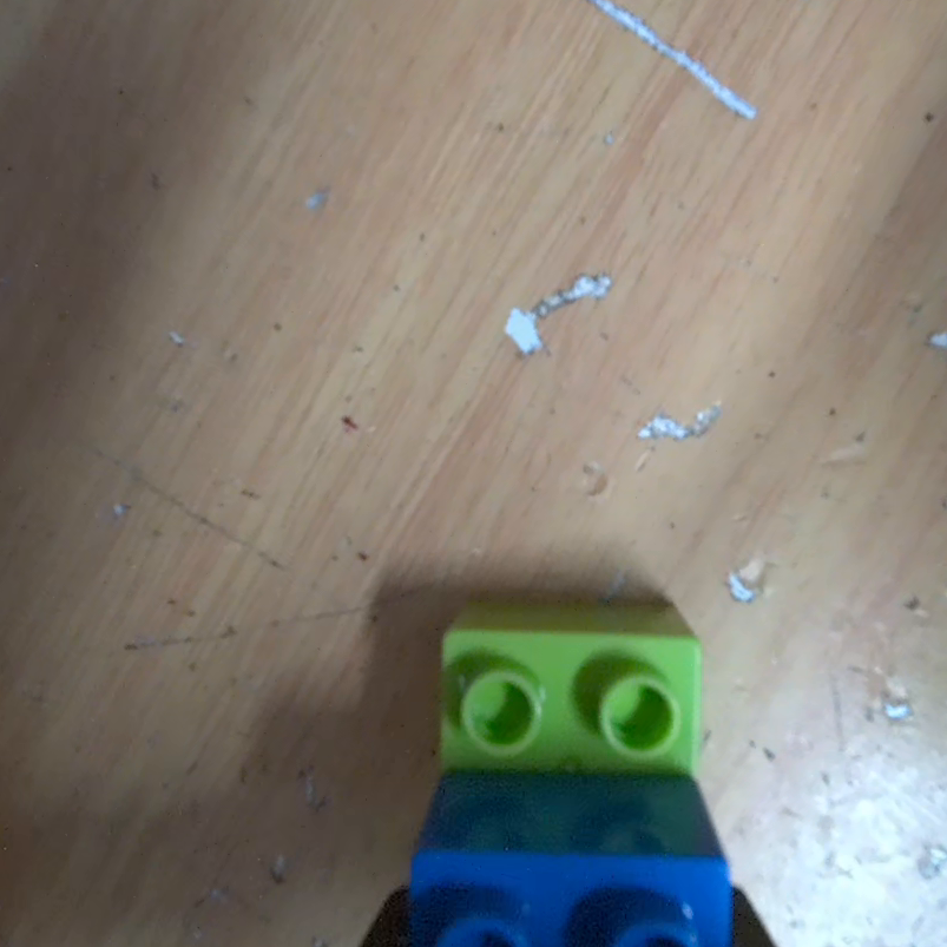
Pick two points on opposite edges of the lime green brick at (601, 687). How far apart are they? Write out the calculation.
Real span: about 3.0 cm
Endpoints: (443, 684), (701, 690)
Apparent span = sqrt((701 - 443)^2 + (690 - 684)^2) = 258 px
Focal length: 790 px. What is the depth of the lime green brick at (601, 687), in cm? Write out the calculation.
Distance = focal length * real span / apparent span = 790 * 3.0 / 258 = 9.2 cm
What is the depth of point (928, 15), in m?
0.11
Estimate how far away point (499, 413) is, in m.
0.11
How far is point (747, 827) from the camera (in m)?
0.11
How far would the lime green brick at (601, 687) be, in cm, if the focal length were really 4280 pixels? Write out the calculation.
Distance = focal length * real span / apparent span = 4280 * 3.0 / 258 = 49.8 cm
